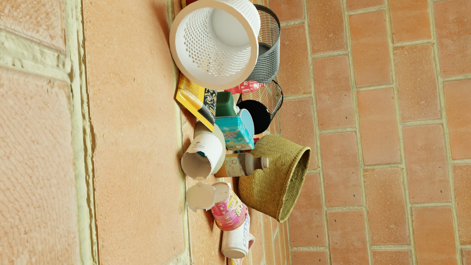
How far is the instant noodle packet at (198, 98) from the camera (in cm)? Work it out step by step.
Opposite edges: (181, 73), (213, 131)
Physical size ≈ 16.8 cm
Size in the image = √((213 - 181)² + (131 - 73)²) = 66 px
Focal length ≈ 340 px
Depth = focal length × physical size / size in the image = 340 × 16.8 / 66 = 86.5 cm
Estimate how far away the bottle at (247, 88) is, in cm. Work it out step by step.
Opposite edges: (224, 90), (265, 84)
Physical size ≈ 14.4 cm
Size in the image = √((265 - 224)² + (90 - 84)²) = 41 px
Depth = focal length × physical size / size in the image = 340 × 14.4 / 41 = 119.4 cm
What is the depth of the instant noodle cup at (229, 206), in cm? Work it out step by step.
Opposite edges: (226, 182), (226, 231)
Physical size ≈ 13.0 cm
Size in the image = 231 - 182 = 49 px
Depth = focal length × physical size / size in the image = 340 × 13.0 / 49 = 90.2 cm
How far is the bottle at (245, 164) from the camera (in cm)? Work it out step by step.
Opposite edges: (220, 168), (268, 165)
Physical size ≈ 14.1 cm
Size in the image = √((268 - 220)² + (168 - 165)²) = 48 px
Depth = focal length × physical size / size in the image = 340 × 14.1 / 48 = 99.9 cm
